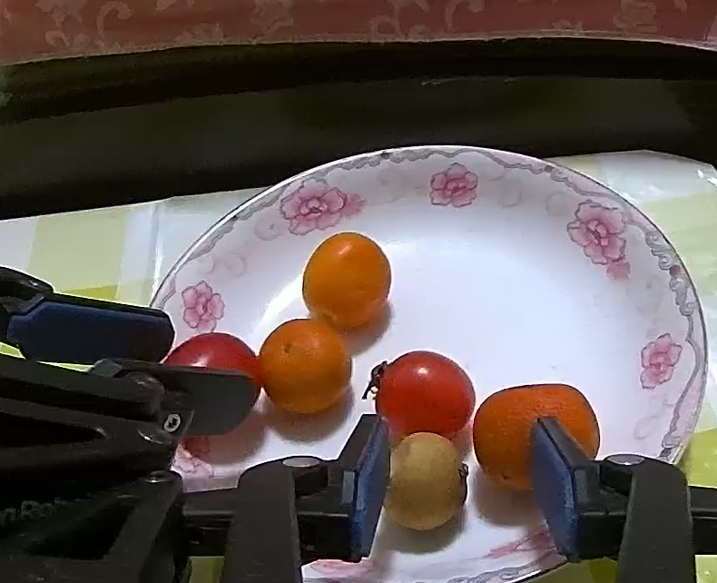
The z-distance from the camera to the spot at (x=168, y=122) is 31.2 cm.
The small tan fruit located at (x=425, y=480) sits 17.2 cm from the camera.
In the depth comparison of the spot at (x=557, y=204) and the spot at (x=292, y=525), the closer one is the spot at (x=292, y=525).
